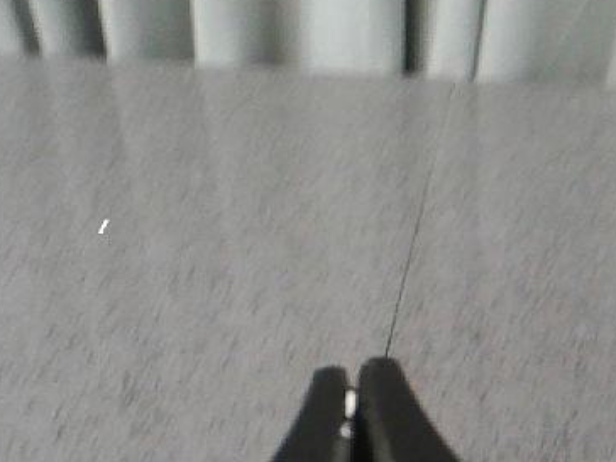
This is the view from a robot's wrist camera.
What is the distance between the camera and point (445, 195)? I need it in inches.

20.8 inches, roughly.

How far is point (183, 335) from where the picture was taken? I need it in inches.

About 16.8 inches from the camera.

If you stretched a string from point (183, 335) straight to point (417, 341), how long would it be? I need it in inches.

Just about 4.6 inches.

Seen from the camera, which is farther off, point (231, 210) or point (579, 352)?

Point (231, 210) is deeper.

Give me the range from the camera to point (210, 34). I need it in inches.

Point (210, 34) sits about 28.7 inches away.

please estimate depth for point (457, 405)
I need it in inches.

I'd estimate 14.7 inches.

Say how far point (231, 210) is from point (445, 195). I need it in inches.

Estimated: 5.4 inches.

